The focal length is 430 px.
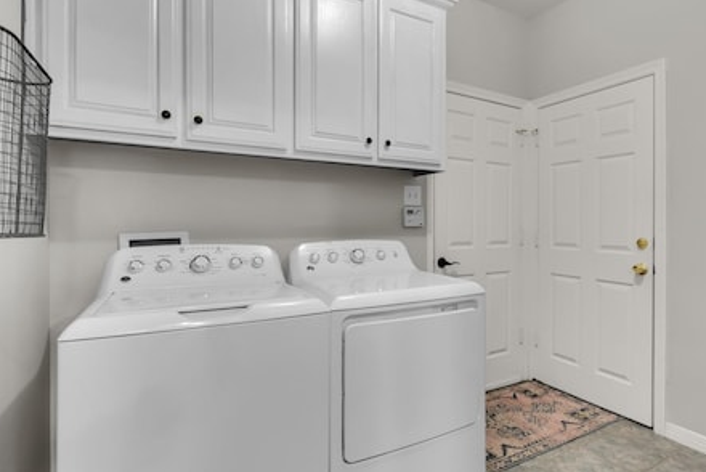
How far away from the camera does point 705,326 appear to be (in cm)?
200

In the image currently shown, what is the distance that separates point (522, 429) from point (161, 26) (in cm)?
259

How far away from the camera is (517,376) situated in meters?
2.98

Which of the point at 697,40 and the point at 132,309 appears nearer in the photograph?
the point at 132,309

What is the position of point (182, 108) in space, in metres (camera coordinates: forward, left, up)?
(1.71, 0.62, 0.48)

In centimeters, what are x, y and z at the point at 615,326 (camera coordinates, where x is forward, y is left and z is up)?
(243, -162, -56)

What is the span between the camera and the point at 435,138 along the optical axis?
219 cm

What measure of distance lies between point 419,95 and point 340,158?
1.81ft

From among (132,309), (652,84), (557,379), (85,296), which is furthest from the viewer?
(557,379)

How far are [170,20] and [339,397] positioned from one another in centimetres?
149

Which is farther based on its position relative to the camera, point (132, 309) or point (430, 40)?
point (430, 40)

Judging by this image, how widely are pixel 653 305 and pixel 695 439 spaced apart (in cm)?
70

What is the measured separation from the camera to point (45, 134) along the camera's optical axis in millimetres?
1223

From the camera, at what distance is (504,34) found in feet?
9.81

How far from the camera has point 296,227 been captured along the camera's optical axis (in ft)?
7.29

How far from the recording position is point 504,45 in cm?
299

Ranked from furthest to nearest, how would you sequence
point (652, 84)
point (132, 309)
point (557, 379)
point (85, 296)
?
point (557, 379), point (652, 84), point (85, 296), point (132, 309)

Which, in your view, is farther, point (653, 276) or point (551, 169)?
point (551, 169)

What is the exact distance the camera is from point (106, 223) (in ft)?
6.21

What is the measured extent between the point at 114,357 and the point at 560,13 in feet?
10.6

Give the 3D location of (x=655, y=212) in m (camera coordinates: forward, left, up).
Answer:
(2.20, -1.72, 0.13)

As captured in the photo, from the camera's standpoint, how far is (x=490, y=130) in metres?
2.86

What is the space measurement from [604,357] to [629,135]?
4.50 feet
